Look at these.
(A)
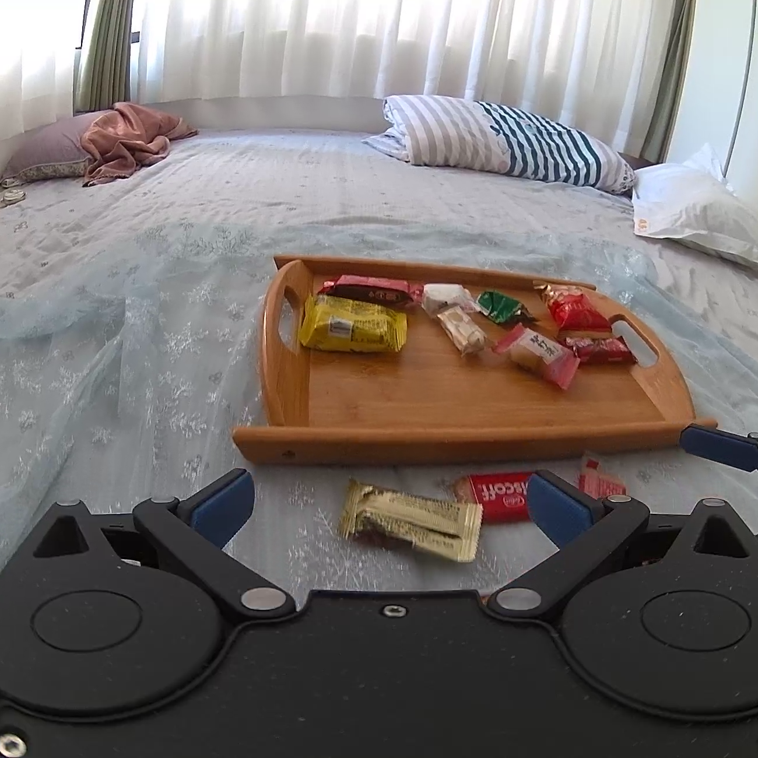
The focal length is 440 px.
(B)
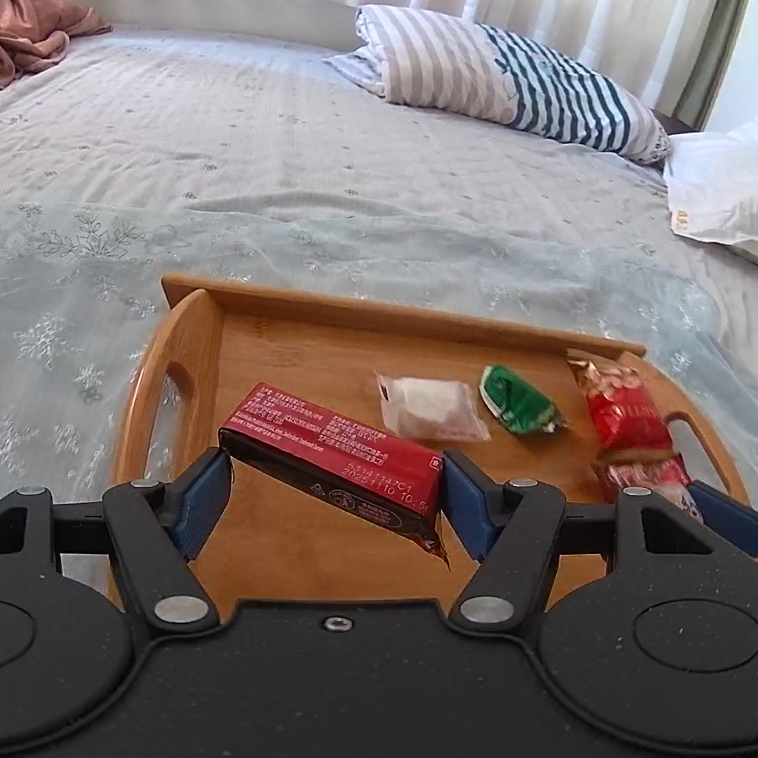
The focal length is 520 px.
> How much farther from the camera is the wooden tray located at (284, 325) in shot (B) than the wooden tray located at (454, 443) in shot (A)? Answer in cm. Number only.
7
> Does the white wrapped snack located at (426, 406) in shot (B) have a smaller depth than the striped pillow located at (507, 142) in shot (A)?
yes
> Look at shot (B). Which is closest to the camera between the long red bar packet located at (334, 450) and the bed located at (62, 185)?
long red bar packet
